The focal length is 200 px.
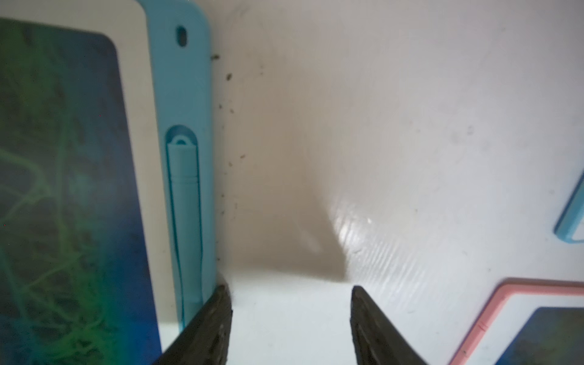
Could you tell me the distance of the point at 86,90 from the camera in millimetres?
63

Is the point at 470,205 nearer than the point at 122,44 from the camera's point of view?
No

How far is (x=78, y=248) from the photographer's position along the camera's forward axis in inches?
3.07

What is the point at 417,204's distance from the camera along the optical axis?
0.312 feet

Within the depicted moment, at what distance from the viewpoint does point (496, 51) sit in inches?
3.02

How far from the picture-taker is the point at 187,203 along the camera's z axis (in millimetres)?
77

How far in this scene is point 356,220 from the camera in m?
0.094

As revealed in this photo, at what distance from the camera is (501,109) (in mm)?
84

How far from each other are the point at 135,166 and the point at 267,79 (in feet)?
0.180

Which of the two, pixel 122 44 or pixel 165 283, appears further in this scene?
pixel 165 283

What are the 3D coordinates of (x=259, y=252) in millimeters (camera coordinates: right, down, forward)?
(-14, 30, 91)

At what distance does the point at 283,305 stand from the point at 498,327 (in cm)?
15.0

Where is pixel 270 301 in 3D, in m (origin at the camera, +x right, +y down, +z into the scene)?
(-0.010, 0.056, 0.101)

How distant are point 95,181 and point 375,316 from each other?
0.109 metres

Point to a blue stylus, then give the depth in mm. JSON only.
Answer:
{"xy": [184, 221], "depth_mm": 79}

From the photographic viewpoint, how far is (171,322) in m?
0.098

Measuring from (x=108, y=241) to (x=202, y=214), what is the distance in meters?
0.038
